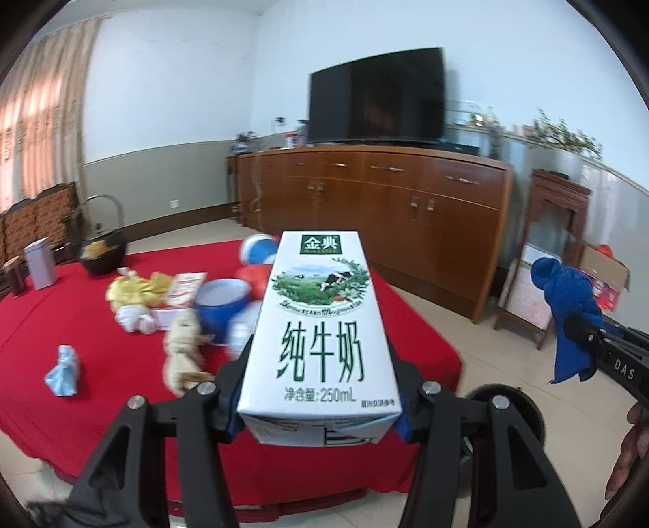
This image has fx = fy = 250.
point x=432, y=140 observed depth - 1.169 m.
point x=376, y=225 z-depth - 1.337 m.
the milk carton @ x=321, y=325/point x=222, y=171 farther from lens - Point x=222, y=171.
